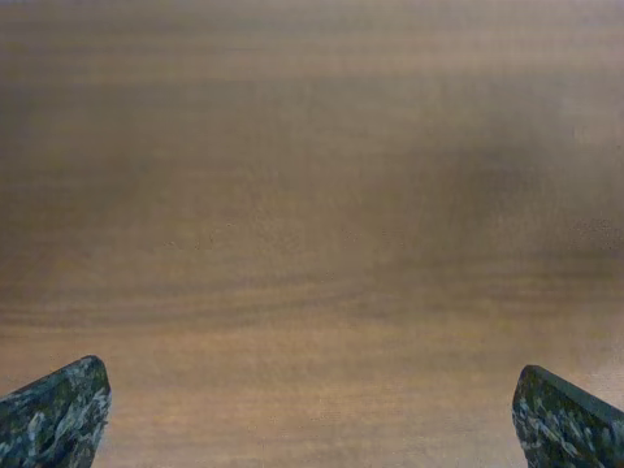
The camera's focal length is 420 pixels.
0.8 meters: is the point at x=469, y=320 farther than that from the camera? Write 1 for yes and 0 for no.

0

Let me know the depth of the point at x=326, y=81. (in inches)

I'd estimate 18.4 inches.

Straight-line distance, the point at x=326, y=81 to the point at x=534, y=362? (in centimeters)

approx 34.6 centimeters

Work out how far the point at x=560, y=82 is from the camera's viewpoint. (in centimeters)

Depth: 47.1 centimeters.

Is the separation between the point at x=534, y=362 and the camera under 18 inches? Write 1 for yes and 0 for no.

1

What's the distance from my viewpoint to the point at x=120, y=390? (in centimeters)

About 33.6 centimeters.

